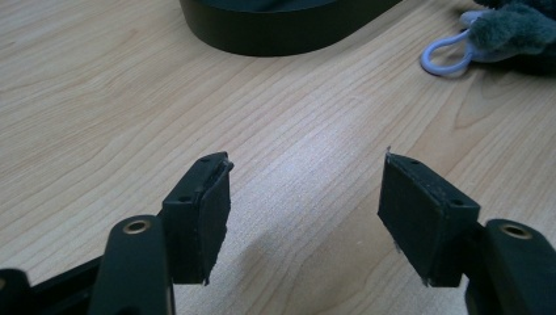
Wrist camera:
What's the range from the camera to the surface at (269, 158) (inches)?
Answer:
Roughly 5.7 in from the viewpoint.
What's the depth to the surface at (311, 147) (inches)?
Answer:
Roughly 5.8 in.
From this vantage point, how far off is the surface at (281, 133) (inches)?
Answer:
Roughly 6.1 in from the viewpoint.
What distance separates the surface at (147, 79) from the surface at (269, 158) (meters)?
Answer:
approx 0.105 m
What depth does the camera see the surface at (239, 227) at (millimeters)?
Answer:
Depth: 125 mm.
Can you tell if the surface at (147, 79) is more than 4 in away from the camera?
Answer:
yes
